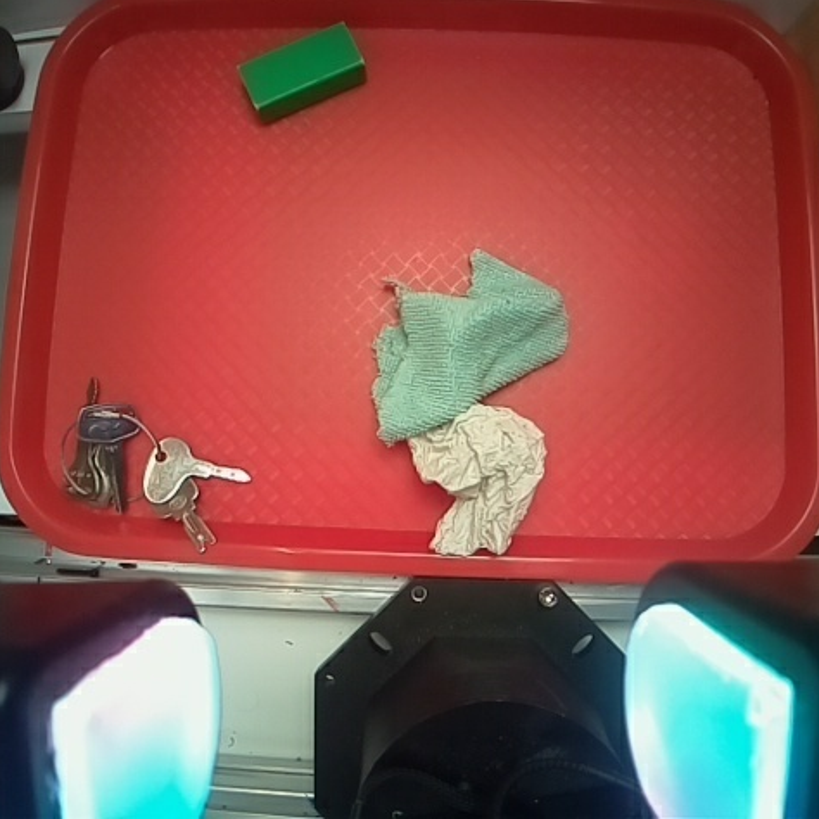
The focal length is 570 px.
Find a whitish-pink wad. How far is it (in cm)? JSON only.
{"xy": [477, 472], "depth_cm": 27.7}
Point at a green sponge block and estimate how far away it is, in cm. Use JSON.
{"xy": [301, 69], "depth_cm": 30.3}
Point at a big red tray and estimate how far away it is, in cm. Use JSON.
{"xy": [773, 249], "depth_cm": 30.6}
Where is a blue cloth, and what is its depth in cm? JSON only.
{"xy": [470, 356], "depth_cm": 28.4}
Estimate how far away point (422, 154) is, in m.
0.310
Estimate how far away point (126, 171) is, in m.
0.308
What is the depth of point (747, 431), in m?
0.298
